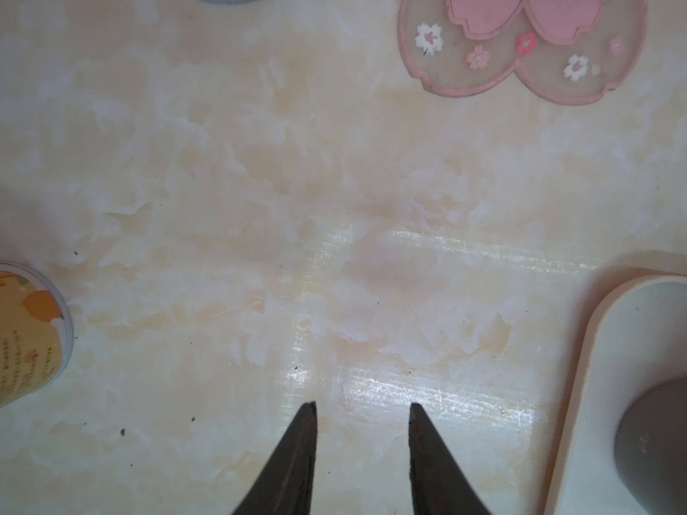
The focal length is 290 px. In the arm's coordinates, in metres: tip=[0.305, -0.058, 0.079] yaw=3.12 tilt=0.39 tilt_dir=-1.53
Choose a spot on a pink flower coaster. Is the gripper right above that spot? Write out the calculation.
Pink flower coaster: at (569, 45)
Where the gripper would land: (365, 337)
Offset right in the image ~ 0.102 m
Offset up in the image ~ 0.142 m
Image right, in the arm's axes = (cos(yaw), sin(yaw)) = (cos(3.12), sin(3.12)) = (-1.000, 0.022)
Image up, in the arm's axes = (-sin(yaw), cos(yaw)) = (-0.022, -1.000)
Move = offset right * image right + offset up * image up = 0.102 * (-1.000, 0.022) + 0.142 * (-0.022, -1.000) = (-0.105, -0.140) m
Goal = tip + move = (0.305, -0.058) + (-0.105, -0.140) = (0.200, -0.198) m
Distance to move = sqrt((-0.105)**2 + (-0.140)**2) = 0.175 m
Lined up (within 0.02 m)? 0.175 >= 0.02, so no
